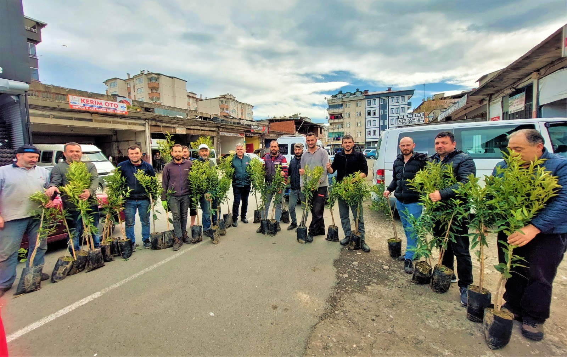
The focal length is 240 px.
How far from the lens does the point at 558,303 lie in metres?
2.85

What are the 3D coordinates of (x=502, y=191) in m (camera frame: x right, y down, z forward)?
(2.07, 0.12, 2.26)

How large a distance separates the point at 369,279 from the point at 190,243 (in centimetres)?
359

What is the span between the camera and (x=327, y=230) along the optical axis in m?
5.88

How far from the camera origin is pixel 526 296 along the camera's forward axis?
7.72 feet

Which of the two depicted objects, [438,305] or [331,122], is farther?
[331,122]

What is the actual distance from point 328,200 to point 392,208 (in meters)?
2.66

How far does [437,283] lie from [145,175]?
17.0 ft

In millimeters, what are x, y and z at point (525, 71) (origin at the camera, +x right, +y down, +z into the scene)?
(8219, -3626, 8102)

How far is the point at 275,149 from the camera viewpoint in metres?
6.11

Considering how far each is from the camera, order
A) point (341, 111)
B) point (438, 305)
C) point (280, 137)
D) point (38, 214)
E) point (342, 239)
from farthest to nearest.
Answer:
point (341, 111), point (280, 137), point (342, 239), point (38, 214), point (438, 305)

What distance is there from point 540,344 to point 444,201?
153 centimetres

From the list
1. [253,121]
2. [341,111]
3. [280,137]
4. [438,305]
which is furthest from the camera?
[341,111]

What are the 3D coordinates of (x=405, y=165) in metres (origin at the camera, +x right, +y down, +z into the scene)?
(1.95, -0.21, 3.82)

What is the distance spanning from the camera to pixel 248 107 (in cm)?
7375

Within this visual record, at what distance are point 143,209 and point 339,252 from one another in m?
3.97

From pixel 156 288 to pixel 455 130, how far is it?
22.3ft

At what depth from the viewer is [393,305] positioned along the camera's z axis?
289cm

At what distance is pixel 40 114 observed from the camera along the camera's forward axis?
1313 centimetres

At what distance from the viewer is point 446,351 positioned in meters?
2.20

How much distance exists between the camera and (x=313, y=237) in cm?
525

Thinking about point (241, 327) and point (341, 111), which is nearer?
point (241, 327)
